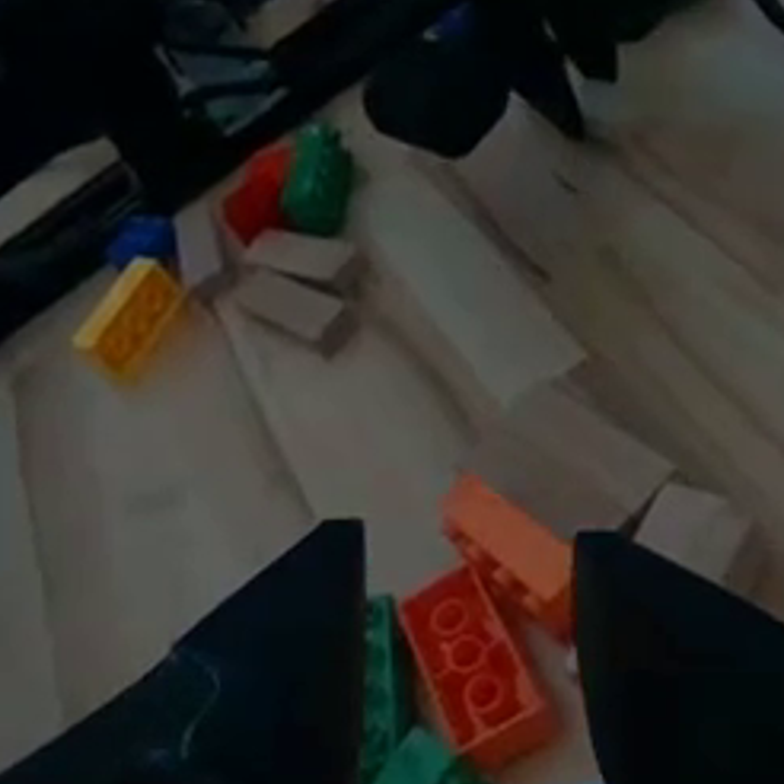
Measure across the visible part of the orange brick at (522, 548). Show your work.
True size ≈ 2.8 cm
Edge pixels: (492, 587), (541, 525)
Size in the image = √((541 - 492)² + (587 - 525)²) = 79 px
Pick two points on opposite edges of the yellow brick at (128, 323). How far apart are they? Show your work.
True size ≈ 6.5 cm
Edge pixels: (98, 364), (168, 272)
Size in the image = √((168 - 98)² + (364 - 272)²) = 116 px
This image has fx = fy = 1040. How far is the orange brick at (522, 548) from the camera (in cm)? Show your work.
Distance = focal length · true size / size in the image = 1040 · 2.8 / 79 = 36.9 cm
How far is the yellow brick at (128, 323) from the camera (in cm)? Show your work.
Distance = focal length · true size / size in the image = 1040 · 6.5 / 116 = 58.3 cm
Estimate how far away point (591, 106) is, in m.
0.536
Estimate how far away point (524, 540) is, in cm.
35.7
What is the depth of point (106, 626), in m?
0.472
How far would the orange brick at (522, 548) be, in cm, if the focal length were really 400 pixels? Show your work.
Distance = focal length · true size / size in the image = 400 · 2.8 / 79 = 14.2 cm
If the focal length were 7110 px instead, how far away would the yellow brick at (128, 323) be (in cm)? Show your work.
Distance = focal length · true size / size in the image = 7110 · 6.5 / 116 = 398.4 cm
